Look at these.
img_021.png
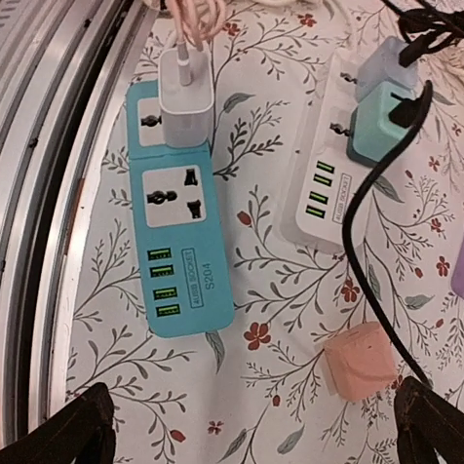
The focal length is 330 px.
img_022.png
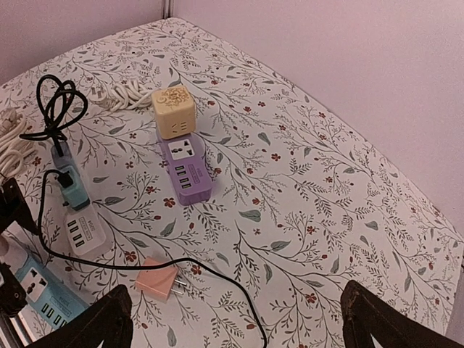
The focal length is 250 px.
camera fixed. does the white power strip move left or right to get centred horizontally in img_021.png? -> left
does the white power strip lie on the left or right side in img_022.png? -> left
